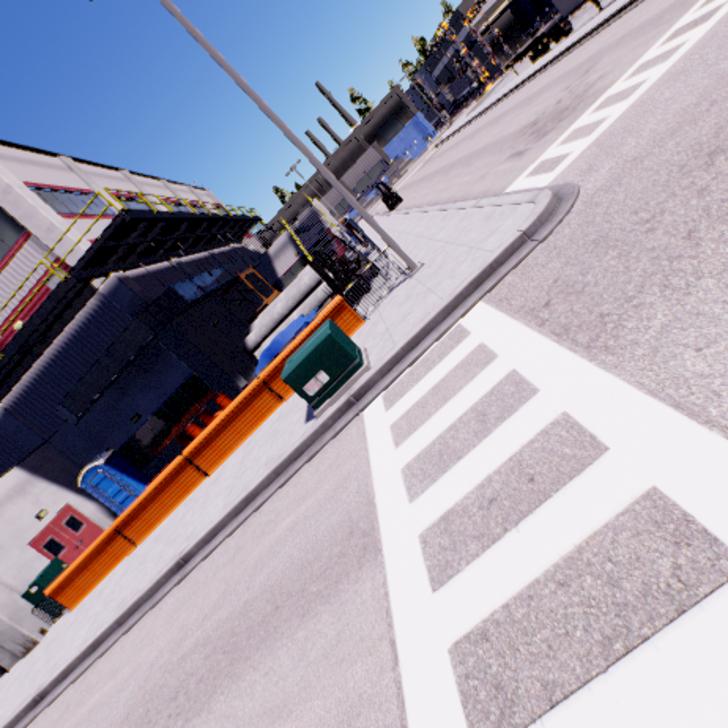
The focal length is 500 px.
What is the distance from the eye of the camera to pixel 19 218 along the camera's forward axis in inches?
784

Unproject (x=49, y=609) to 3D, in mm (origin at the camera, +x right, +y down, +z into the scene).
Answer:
(-10522, 8207, 16545)

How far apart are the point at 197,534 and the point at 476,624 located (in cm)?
831

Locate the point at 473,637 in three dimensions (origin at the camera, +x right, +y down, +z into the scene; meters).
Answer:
(0.78, 1.97, 3.58)

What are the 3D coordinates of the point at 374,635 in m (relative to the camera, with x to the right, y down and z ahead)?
(0.09, 2.41, 4.40)

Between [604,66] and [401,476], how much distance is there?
16204 millimetres

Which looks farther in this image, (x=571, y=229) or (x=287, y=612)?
(x=571, y=229)

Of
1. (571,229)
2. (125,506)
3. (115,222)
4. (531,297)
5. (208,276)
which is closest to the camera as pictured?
(531,297)

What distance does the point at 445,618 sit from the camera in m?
3.92

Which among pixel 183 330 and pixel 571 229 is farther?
pixel 183 330

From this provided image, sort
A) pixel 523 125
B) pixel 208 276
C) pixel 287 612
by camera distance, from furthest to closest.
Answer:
1. pixel 208 276
2. pixel 523 125
3. pixel 287 612

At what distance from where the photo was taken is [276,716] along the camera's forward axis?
4596 millimetres

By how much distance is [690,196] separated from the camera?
19.4 ft

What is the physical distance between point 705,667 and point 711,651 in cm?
8

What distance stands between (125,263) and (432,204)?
1423 centimetres

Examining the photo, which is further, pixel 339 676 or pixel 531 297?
pixel 531 297

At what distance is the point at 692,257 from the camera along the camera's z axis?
5.00 meters

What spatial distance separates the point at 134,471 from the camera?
74.3ft

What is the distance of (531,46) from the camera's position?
125 ft

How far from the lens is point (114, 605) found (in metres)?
11.7

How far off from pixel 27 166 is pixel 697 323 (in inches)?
1067

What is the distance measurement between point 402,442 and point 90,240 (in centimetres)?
2057

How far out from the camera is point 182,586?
31.9 ft
